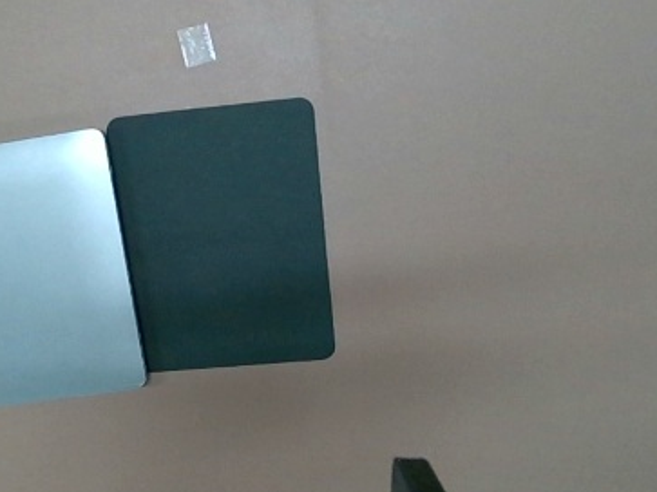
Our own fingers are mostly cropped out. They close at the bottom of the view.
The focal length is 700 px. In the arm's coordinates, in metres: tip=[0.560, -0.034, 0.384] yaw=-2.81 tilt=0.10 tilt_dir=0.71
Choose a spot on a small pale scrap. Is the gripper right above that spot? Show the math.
Small pale scrap: at (198, 51)
Going straight down, the gripper lands at: (263, 225)
Offset right in the picture ≈ -0.048 m
Offset up in the picture ≈ 0.135 m
Picture right, in the arm's axes = (cos(yaw), sin(yaw)) = (cos(-2.81), sin(-2.81)) = (-0.946, -0.326)
Picture up, in the arm's axes = (-sin(yaw), cos(yaw)) = (0.326, -0.946)
Move = offset right · picture right + offset up · picture up = -0.048 · (-0.946, -0.326) + 0.135 · (0.326, -0.946) = (0.089, -0.112) m
Goal = tip + move = (0.560, -0.034) + (0.089, -0.112) = (0.649, -0.146) m
Distance to move = √(0.089² + (-0.112)²) = 0.143 m
Lined up (within 0.02 m)? 0.143 ≥ 0.02, so no
